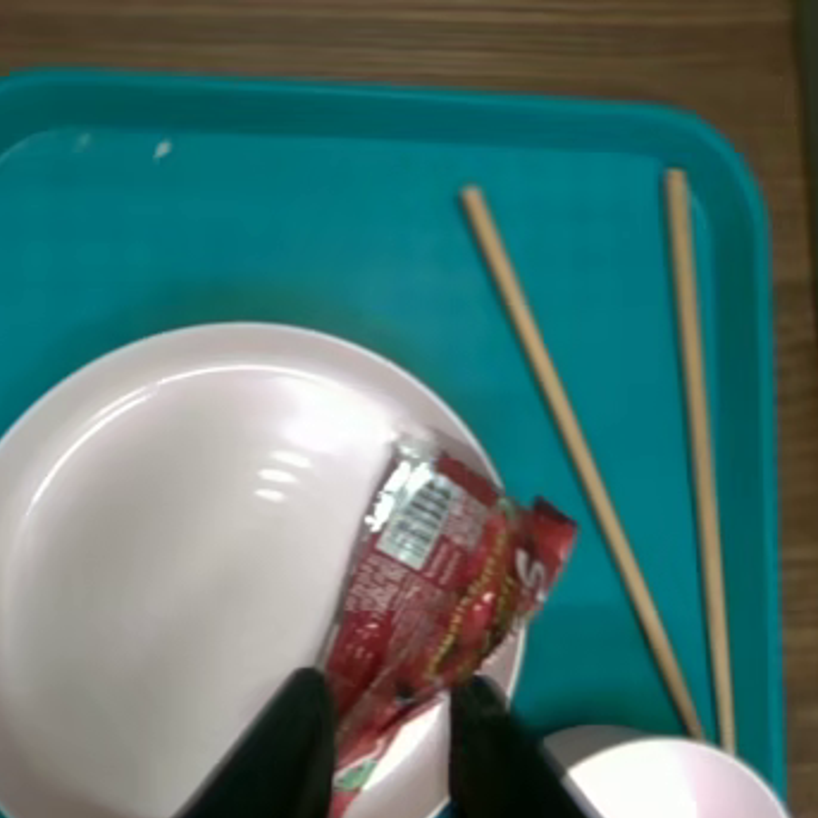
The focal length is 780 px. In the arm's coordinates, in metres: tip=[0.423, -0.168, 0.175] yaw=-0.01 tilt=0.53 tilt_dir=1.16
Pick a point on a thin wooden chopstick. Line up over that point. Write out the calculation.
Thin wooden chopstick: at (478, 215)
Going straight down, the gripper lands at: (276, 543)
Offset right in the image ≈ 0.070 m
Offset up in the image ≈ 0.118 m
Image right, in the arm's axes = (cos(yaw), sin(yaw)) = (cos(-0.01), sin(-0.01)) = (1.000, -0.010)
Image up, in the arm's axes = (-sin(yaw), cos(yaw)) = (0.010, 1.000)
Move = offset right * image right + offset up * image up = 0.070 * (1.000, -0.010) + 0.118 * (0.010, 1.000) = (0.071, 0.117) m
Target = tip + move = (0.423, -0.168) + (0.071, 0.117) = (0.494, -0.051) m
Distance to move = sqrt(0.071^2 + 0.117^2) = 0.137 m
Already lined up (within 0.02 m)? 0.137 >= 0.02, so no
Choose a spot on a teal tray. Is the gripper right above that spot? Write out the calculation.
Teal tray: at (134, 203)
Going straight down, the gripper lands at: (276, 543)
Offset right in the image ≈ -0.049 m
Offset up in the image ≈ 0.114 m
Image right, in the arm's axes = (cos(yaw), sin(yaw)) = (cos(-0.01), sin(-0.01)) = (1.000, -0.010)
Image up, in the arm's axes = (-sin(yaw), cos(yaw)) = (0.010, 1.000)
Move = offset right * image right + offset up * image up = -0.049 * (1.000, -0.010) + 0.114 * (0.010, 1.000) = (-0.048, 0.114) m
Target = tip + move = (0.423, -0.168) + (-0.048, 0.114) = (0.375, -0.054) m
Distance to move = sqrt((-0.048)^2 + 0.114^2) = 0.124 m
Lined up (within 0.02 m)? 0.124 >= 0.02, so no
